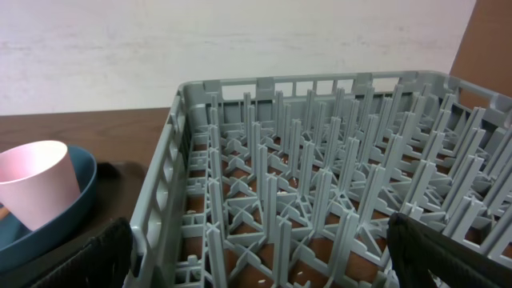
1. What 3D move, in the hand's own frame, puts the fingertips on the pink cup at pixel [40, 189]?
left by 21.1 cm, down by 7.6 cm, forward by 13.8 cm
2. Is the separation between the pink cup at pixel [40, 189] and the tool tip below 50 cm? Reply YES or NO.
YES
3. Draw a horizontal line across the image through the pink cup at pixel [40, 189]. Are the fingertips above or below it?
below
